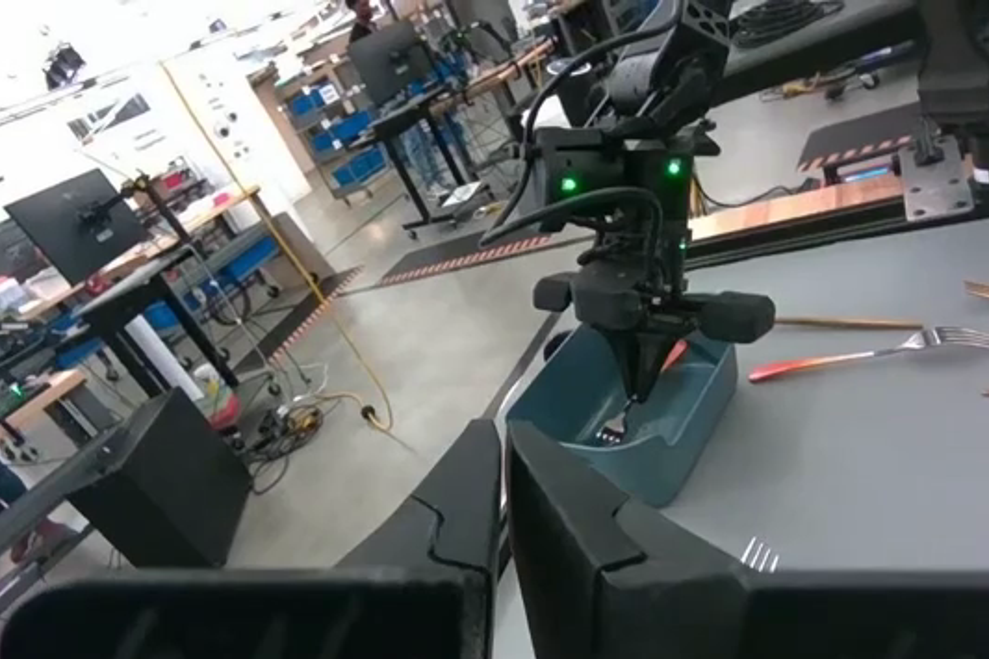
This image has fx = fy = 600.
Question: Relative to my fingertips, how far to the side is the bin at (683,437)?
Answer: About 16.4 cm right.

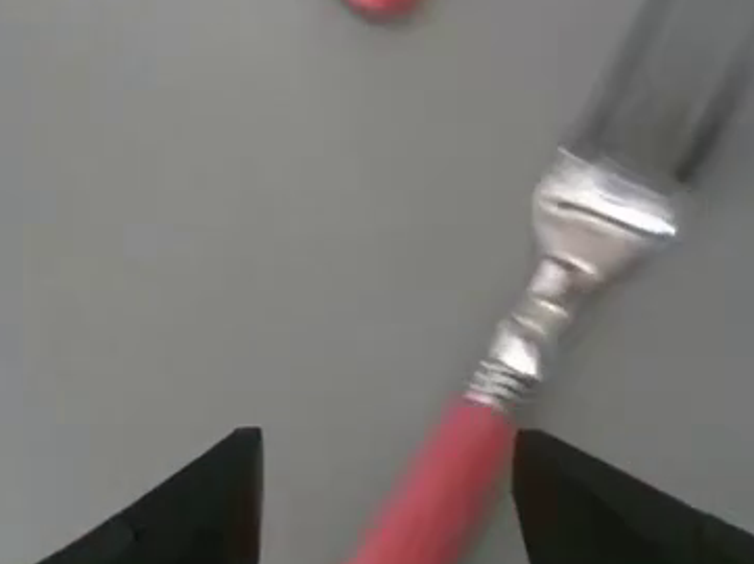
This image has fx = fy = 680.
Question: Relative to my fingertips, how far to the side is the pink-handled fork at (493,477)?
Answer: About 2.1 cm right.

